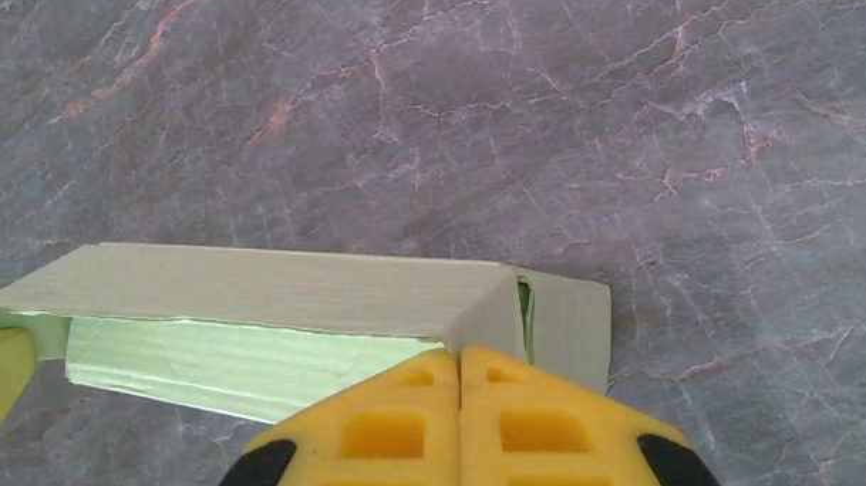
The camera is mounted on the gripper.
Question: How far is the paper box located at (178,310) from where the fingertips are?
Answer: 7.3 cm.

